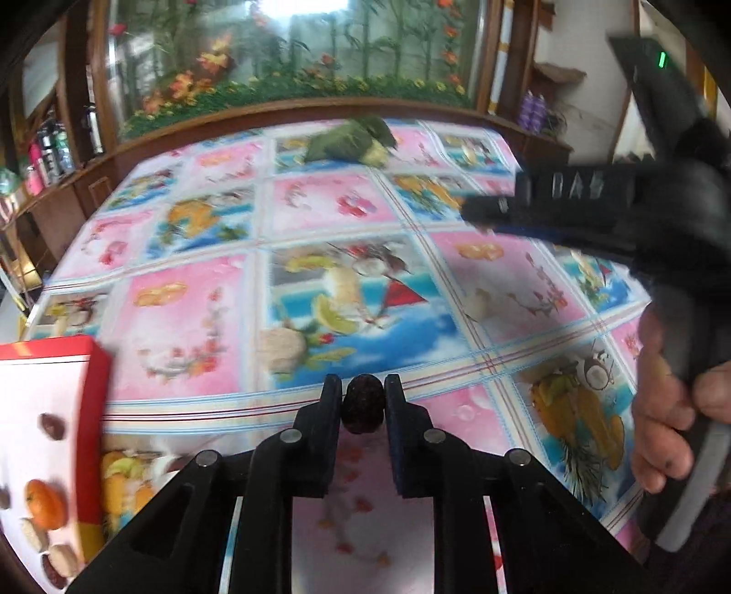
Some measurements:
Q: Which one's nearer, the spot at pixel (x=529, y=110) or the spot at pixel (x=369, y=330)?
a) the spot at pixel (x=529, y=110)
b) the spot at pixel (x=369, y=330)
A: b
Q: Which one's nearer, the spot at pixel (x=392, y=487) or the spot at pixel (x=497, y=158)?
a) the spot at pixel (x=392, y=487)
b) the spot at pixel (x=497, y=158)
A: a
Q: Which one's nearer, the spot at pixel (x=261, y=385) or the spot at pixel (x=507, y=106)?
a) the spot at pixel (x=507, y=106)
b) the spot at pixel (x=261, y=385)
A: b
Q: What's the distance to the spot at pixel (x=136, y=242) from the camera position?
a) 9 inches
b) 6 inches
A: a
